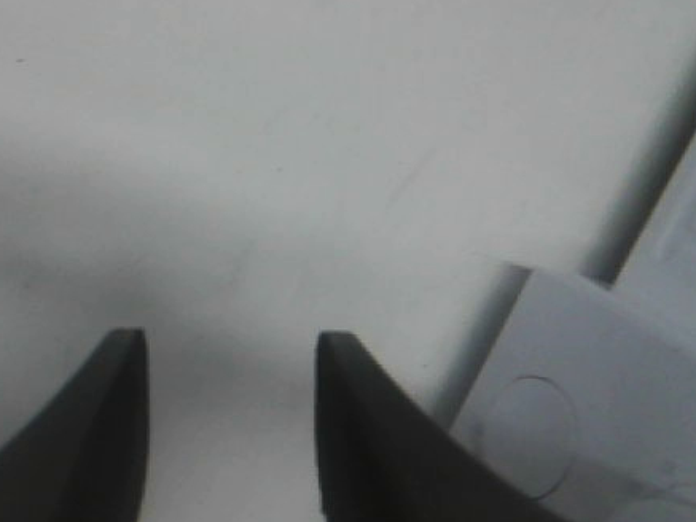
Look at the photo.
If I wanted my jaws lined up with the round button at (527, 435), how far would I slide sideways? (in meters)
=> To be in line with the round button at (527, 435), the fingertips should slide 0.094 meters right.
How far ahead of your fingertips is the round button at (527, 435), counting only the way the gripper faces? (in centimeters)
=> The approach depth from the fingertips to the round button at (527, 435) is about 10.3 centimeters.
